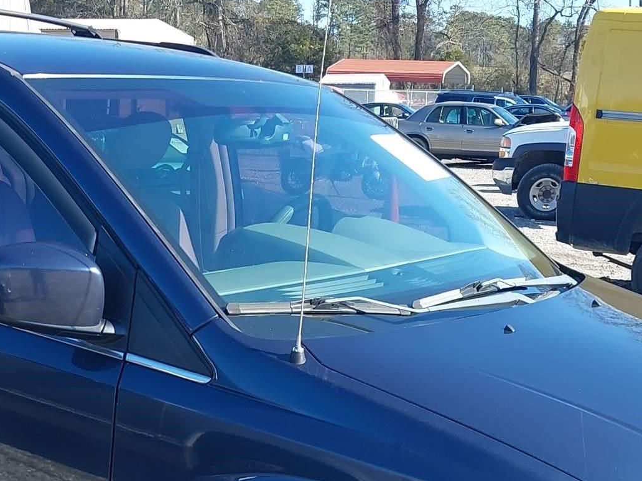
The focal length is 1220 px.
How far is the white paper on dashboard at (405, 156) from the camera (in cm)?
409.4
